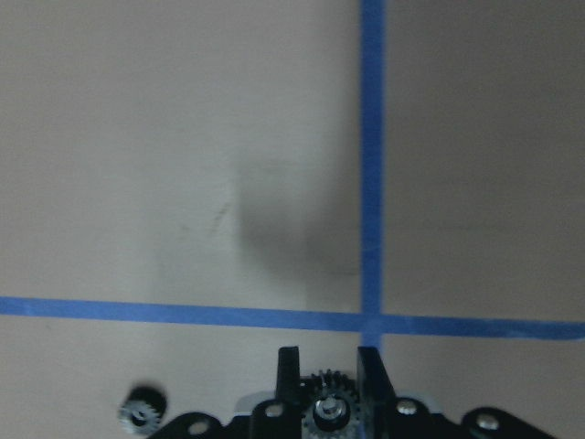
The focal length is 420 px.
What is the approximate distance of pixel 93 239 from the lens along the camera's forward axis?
201mm

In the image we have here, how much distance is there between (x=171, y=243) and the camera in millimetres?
200

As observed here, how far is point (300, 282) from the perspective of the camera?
20.1 centimetres

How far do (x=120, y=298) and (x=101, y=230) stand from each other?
35 mm

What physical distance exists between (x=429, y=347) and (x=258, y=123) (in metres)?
0.134

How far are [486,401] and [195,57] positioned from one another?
21.4 cm

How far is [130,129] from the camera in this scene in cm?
18.9

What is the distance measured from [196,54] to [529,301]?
187 millimetres

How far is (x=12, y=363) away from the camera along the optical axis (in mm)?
218

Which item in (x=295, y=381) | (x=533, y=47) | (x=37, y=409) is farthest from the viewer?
(x=37, y=409)

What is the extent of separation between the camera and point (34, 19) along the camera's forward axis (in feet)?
0.593

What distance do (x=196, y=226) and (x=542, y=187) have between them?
156 mm

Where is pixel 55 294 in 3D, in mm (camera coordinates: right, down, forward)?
(-119, 38, 208)

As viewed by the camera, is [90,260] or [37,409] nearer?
[90,260]

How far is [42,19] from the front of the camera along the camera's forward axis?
0.592 feet

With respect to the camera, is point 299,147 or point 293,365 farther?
point 299,147

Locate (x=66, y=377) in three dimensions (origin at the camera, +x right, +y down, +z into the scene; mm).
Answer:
(-119, 82, 218)

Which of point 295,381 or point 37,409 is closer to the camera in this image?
point 295,381

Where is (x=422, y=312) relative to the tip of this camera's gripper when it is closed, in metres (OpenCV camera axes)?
(0.048, -0.014, 0.041)

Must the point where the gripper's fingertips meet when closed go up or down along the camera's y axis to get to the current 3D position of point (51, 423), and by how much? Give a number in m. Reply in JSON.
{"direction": "down", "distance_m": 0.052}

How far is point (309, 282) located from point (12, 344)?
6.16 inches

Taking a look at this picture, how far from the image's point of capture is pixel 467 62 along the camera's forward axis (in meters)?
0.175

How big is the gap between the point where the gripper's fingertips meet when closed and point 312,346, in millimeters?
48

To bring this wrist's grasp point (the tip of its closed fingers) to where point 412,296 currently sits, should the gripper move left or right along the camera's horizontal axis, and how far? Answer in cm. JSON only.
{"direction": "right", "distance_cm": 4.3}

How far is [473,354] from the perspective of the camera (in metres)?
0.205

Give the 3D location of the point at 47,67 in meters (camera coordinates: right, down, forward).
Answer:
(-0.109, -0.066, 0.185)

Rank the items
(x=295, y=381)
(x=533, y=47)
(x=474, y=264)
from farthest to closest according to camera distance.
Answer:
1. (x=474, y=264)
2. (x=533, y=47)
3. (x=295, y=381)
